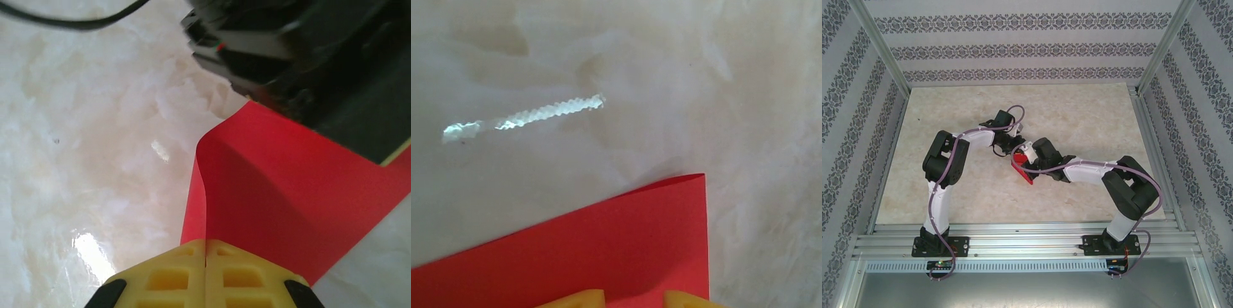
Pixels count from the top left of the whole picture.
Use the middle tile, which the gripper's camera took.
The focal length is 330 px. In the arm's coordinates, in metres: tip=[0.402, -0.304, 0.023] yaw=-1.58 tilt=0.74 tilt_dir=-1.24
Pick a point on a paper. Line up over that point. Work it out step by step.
Paper: pixel (576, 249)
Where the gripper would land: (624, 299)
Error right in the picture ≈ -0.014 m
Error up in the picture ≈ 0.020 m
Picture right, in the arm's axes = (cos(yaw), sin(yaw)) = (cos(-1.58), sin(-1.58)) = (-0.009, -1.000)
Picture up, in the arm's axes = (-sin(yaw), cos(yaw)) = (1.000, -0.009)
Move = error right × picture right + error up × picture up = -0.014 × (-0.009, -1.000) + 0.020 × (1.000, -0.009) = (0.020, 0.014) m
Target = tip + move = (0.402, -0.304) + (0.020, 0.014) = (0.422, -0.290) m
Length of the move = √(0.020² + 0.014²) = 0.024 m
Already lined up (within 0.02 m)? 0.024 ≥ 0.02, so no
